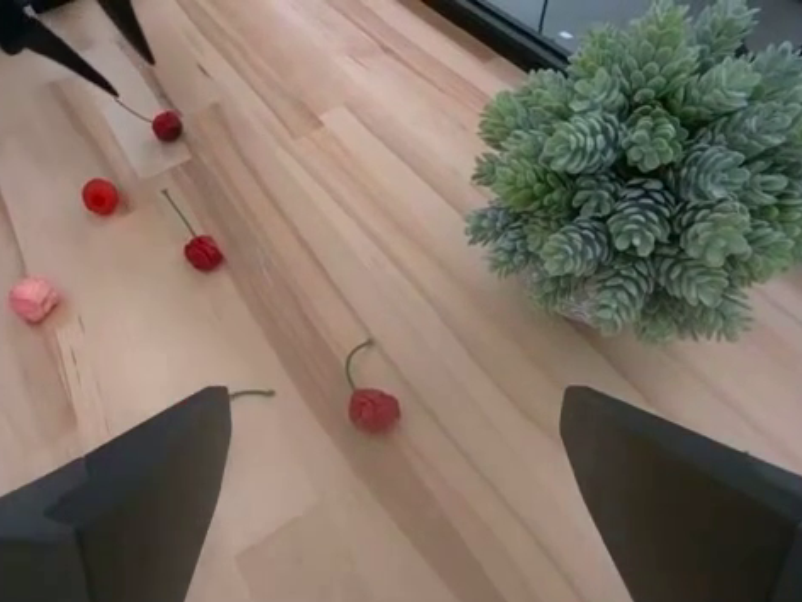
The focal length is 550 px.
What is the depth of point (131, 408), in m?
0.298
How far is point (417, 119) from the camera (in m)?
0.407
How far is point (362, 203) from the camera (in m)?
0.365
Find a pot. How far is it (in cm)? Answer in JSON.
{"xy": [663, 170], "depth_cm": 19.9}
